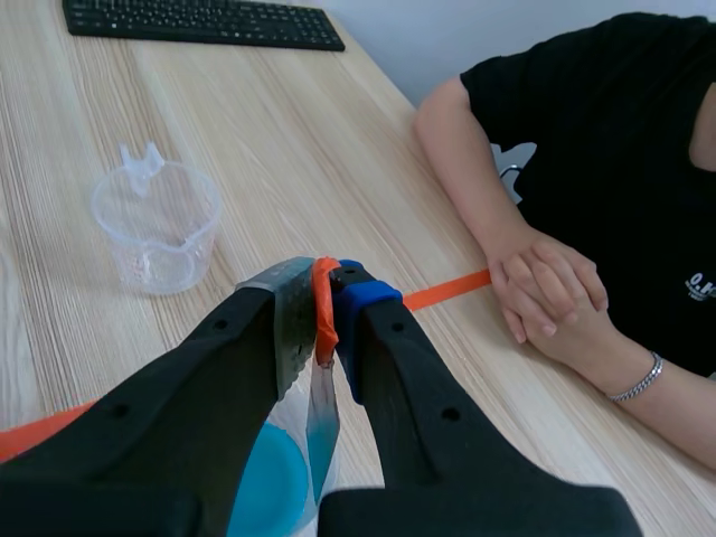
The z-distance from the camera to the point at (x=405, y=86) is 0.91 m.
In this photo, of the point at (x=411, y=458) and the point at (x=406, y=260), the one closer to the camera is the point at (x=411, y=458).
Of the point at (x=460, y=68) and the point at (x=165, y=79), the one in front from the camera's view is the point at (x=165, y=79).
